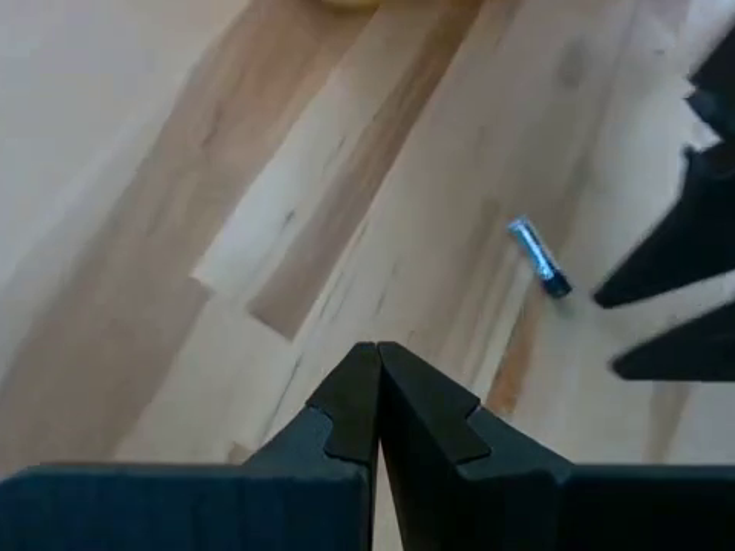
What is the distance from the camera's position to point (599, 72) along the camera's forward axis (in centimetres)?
30.1

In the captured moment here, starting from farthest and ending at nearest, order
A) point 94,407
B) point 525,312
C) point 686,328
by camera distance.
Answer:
1. point 525,312
2. point 686,328
3. point 94,407

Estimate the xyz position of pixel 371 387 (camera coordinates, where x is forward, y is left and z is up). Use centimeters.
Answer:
(8.1, 0.0, -1.8)

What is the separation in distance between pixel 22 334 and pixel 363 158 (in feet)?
0.463

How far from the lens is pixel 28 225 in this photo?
14.9cm

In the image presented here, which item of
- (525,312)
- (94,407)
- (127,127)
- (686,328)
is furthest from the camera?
(525,312)

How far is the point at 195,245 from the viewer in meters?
0.172

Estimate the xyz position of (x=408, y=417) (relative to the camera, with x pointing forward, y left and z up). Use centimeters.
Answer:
(7.8, -0.6, -2.2)

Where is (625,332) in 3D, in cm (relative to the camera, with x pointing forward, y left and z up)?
(26.6, -13.5, -3.0)

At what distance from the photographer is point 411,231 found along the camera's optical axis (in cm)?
21.6

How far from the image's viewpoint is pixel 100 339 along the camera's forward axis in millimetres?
152

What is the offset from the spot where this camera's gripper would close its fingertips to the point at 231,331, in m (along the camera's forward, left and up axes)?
(0.062, 0.051, 0.000)

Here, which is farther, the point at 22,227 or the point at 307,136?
the point at 307,136

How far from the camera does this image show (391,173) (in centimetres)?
21.7

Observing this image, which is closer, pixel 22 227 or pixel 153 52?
pixel 22 227

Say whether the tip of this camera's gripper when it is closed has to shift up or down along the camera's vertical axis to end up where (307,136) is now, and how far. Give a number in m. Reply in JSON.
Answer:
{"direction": "up", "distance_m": 0.076}

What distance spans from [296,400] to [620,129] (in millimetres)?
250

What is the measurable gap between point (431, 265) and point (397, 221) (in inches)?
0.95

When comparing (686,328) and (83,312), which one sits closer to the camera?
(83,312)

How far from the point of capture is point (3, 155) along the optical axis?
14.9 cm

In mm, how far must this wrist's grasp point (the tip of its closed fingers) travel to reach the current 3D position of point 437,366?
104

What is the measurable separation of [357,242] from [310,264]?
0.023 metres

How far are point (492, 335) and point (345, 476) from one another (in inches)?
7.88

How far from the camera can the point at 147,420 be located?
154 mm

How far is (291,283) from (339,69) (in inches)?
3.89

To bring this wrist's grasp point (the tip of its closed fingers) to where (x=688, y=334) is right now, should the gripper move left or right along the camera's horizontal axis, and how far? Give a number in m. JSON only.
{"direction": "right", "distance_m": 0.117}

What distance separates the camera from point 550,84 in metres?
0.278
